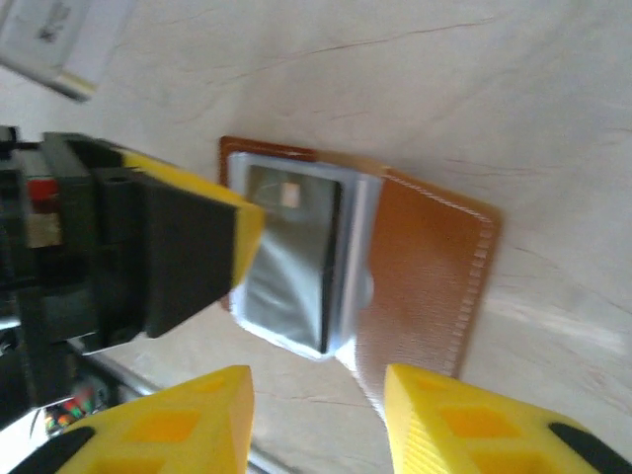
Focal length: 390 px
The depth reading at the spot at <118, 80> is 23.2 cm.
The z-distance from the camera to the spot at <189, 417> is 6.9 cm.
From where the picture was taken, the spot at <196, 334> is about 26.7 cm away.
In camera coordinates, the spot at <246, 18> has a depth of 17.9 cm.
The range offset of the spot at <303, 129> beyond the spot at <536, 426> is 12.0 cm.
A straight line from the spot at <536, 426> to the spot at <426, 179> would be 11.4 cm long.
